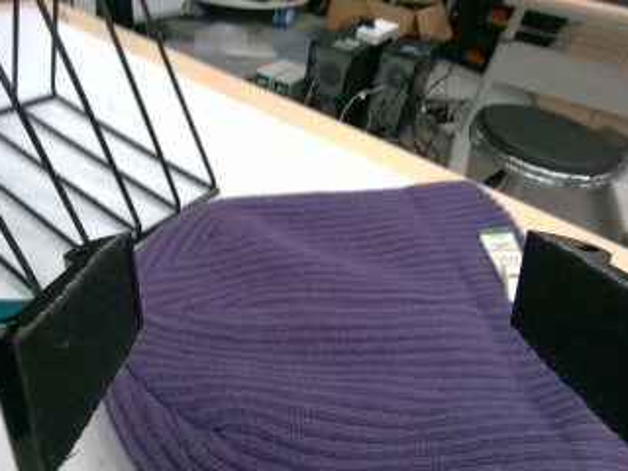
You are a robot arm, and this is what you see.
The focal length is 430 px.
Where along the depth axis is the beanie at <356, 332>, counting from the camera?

About 7.8 inches.

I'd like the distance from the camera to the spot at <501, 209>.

That's 11.4 inches.

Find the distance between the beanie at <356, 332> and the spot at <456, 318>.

Looks like 2.1 inches.

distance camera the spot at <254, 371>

It's 7.0 inches away.

